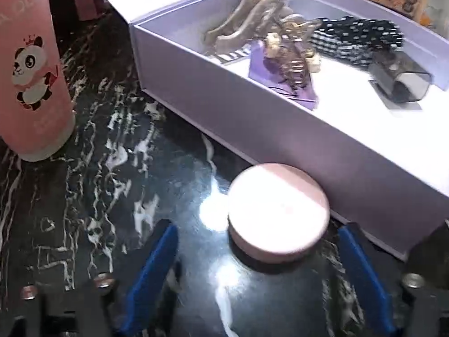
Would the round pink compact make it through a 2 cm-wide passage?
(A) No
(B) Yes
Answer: (A)
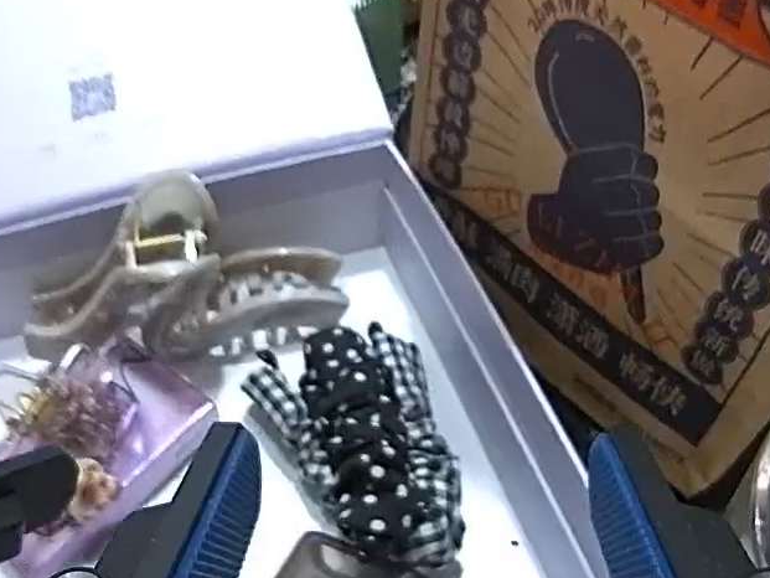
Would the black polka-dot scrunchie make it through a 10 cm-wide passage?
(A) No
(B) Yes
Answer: (B)
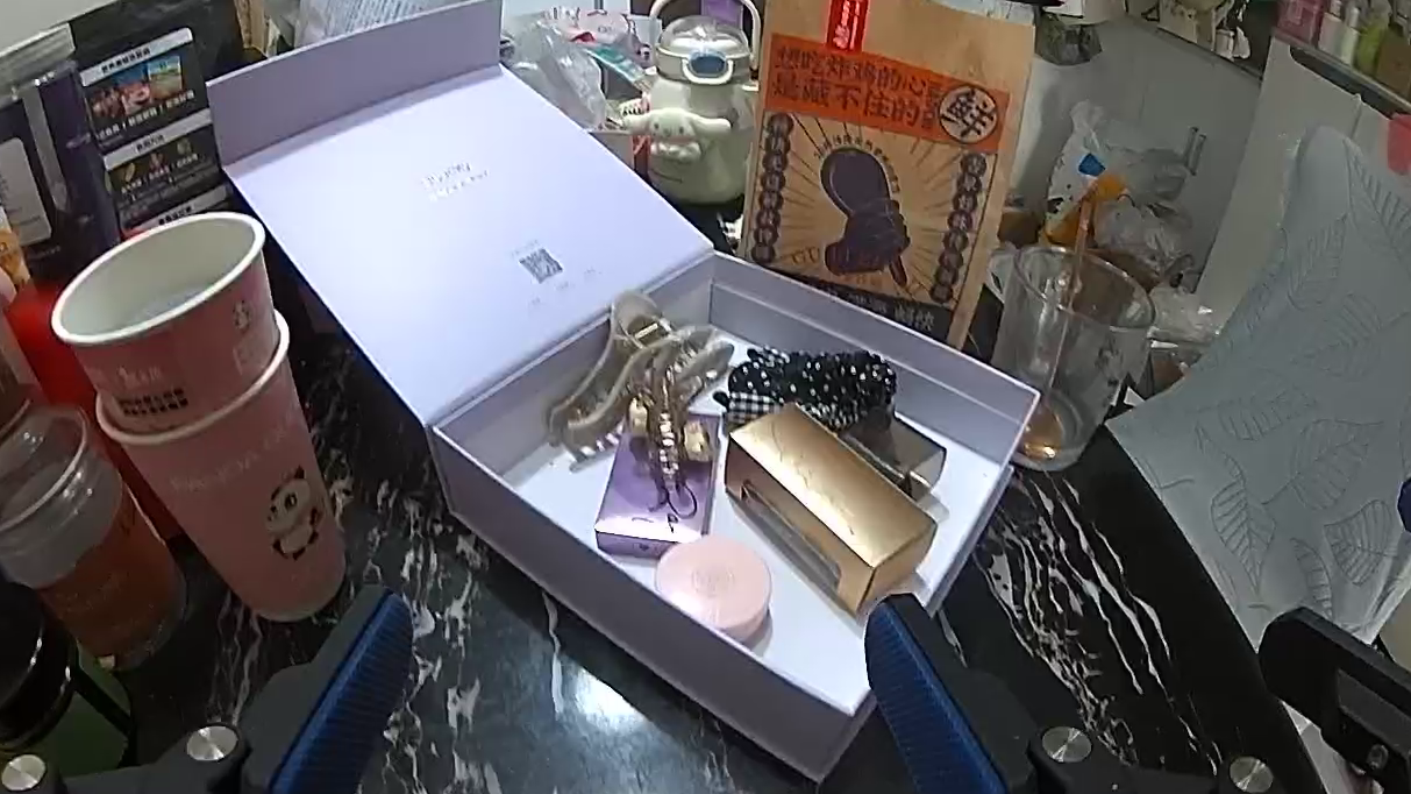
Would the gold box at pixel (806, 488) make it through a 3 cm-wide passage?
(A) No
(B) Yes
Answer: (A)
